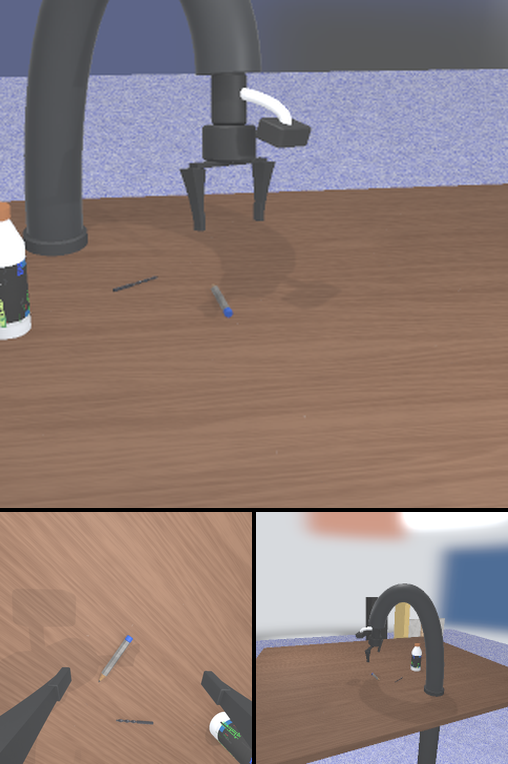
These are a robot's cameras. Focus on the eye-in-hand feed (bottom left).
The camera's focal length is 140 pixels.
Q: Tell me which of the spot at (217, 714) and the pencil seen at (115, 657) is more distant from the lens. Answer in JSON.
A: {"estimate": "spot at (217, 714)"}
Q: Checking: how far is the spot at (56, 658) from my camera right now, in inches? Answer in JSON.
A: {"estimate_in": 8.2}
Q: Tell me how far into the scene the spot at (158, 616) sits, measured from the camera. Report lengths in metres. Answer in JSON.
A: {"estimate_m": 0.229}
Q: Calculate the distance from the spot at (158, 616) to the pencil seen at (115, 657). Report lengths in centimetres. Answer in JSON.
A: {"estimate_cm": 9.3}
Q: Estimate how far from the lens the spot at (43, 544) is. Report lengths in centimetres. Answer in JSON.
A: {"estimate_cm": 18.5}
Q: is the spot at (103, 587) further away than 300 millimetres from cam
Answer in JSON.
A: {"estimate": false}
